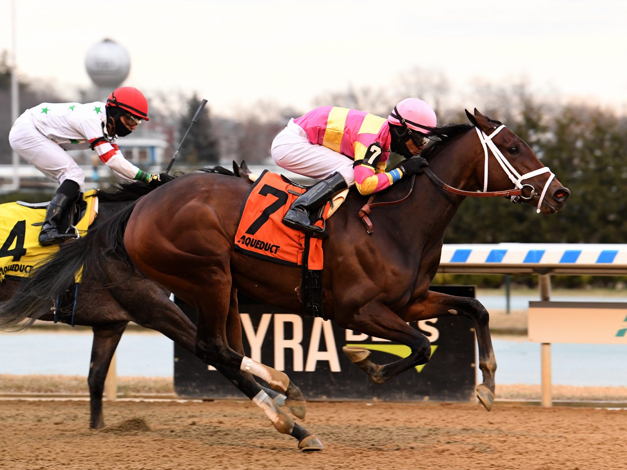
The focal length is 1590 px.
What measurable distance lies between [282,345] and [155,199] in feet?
10.9

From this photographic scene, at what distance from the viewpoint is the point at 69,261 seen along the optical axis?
384 inches

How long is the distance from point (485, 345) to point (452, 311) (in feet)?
1.01

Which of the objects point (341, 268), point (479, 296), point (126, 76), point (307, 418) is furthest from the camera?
point (126, 76)

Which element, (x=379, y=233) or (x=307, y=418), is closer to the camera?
(x=379, y=233)

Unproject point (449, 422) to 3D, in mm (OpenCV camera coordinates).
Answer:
(934, 1282, 10913)

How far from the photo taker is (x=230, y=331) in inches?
388

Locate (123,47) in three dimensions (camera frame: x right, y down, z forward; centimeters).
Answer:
(-704, -695, 5907)

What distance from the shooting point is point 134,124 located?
33.3 ft

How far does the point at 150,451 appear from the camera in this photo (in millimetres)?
9063

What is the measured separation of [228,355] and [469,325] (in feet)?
10.9

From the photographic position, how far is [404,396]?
1209cm

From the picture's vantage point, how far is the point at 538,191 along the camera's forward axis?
862 centimetres

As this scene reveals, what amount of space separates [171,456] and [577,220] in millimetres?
21413

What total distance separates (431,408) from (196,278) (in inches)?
136

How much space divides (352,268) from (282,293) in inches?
20.4

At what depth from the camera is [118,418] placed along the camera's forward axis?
36.7 ft

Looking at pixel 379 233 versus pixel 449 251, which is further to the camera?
pixel 449 251

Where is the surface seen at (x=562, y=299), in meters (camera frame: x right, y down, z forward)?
(3.72, 0.96, 23.75)

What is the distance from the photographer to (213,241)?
8.89m

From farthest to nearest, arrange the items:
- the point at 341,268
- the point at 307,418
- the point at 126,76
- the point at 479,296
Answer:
the point at 126,76, the point at 479,296, the point at 307,418, the point at 341,268

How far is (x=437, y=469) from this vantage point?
8.22 m

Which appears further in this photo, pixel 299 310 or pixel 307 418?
pixel 307 418
